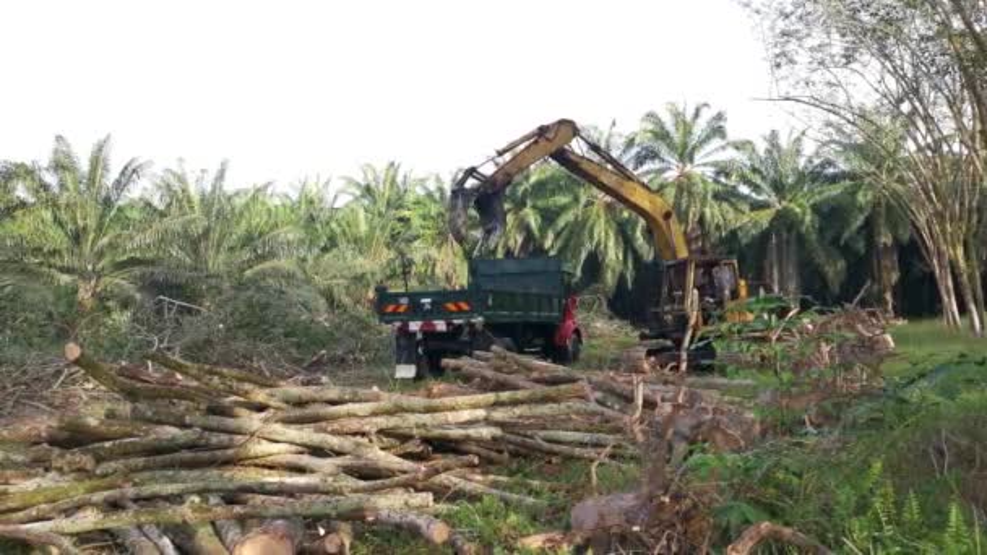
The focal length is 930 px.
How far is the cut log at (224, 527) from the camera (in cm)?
545.3
